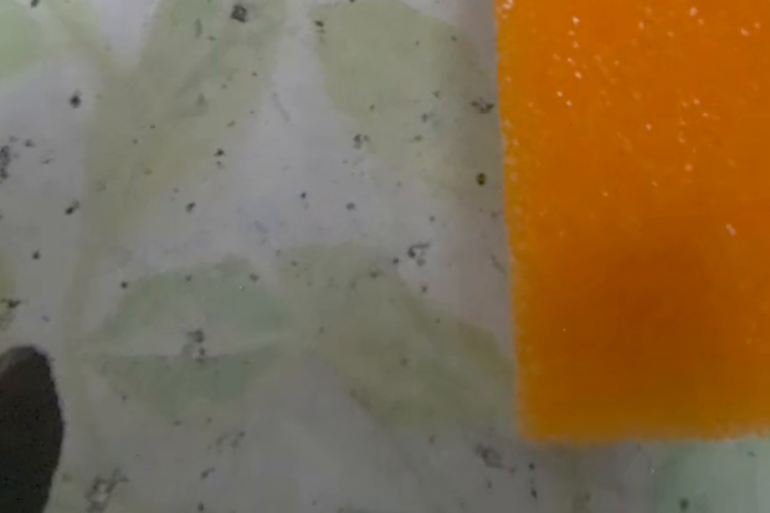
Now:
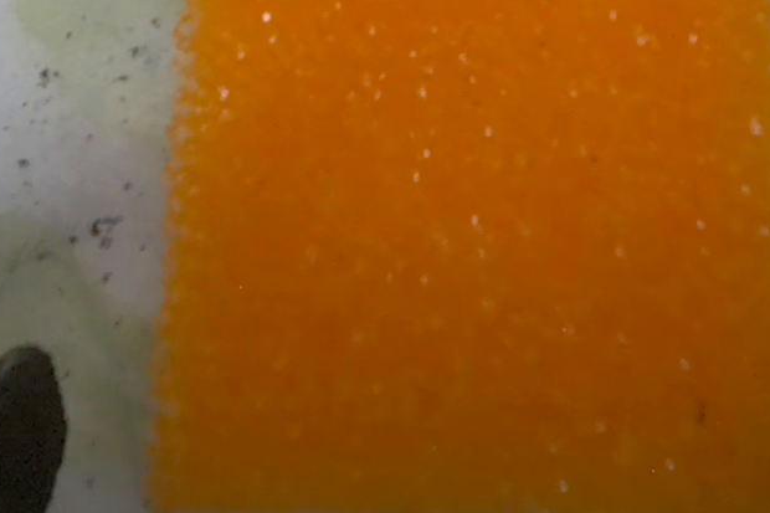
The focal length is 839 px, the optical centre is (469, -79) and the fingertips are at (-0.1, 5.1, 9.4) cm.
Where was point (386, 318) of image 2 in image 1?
[675, 299]
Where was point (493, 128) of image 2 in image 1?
[733, 161]
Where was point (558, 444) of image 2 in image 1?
out of view
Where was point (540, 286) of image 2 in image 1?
out of view
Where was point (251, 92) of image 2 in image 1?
[555, 145]
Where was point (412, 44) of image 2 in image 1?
[667, 104]
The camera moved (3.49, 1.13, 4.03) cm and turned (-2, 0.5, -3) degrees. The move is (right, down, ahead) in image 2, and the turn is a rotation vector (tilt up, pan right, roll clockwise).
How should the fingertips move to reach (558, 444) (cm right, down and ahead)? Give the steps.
Match in image 1: out of view, so can't triangulate
Estimated depth ≈ 9.9 cm
Right of the camera ≈ 1.1 cm
Down from the camera ≈ 5.8 cm
From the fingertips = (right, down, depth) − fingertips = (1.1, 5.8, 9.9) − (-0.1, 5.1, 9.4) = (1.2, 0.7, 0.5) cm
Between the fingers? yes
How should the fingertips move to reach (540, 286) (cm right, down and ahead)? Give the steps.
Match in image 1: out of view, so can't triangulate
Estimated depth ≈ 10.3 cm
Right of the camera ≈ 0.9 cm
Down from the camera ≈ 4.2 cm
From the fingertips = (right, down, depth) − fingertips = (0.9, 4.2, 10.3) − (-0.1, 5.1, 9.4) = (1.0, -0.9, 0.9) cm
Between the fingers? maybe
